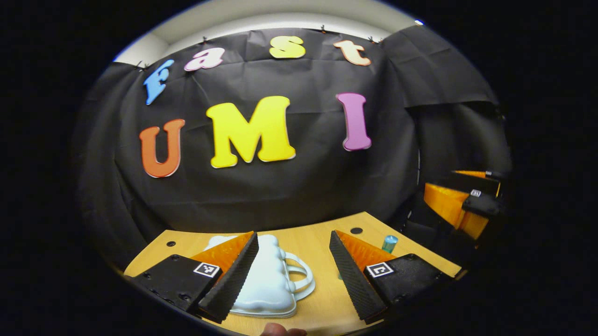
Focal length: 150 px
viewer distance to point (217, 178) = 51.6 cm
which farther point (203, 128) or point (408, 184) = point (408, 184)
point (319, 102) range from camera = 53.1 cm
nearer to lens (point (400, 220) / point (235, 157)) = point (235, 157)
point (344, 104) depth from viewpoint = 55.0 cm
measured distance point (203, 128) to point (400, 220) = 112.9 cm
